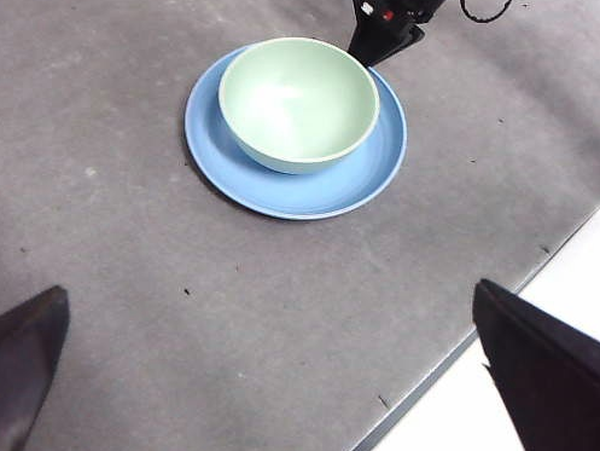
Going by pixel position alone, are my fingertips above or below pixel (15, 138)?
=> below
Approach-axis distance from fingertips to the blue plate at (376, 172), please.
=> around 360 millimetres
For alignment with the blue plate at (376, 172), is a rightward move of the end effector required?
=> yep
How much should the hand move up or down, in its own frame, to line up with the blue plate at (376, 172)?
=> 109 millimetres down
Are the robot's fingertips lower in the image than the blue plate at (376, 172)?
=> yep
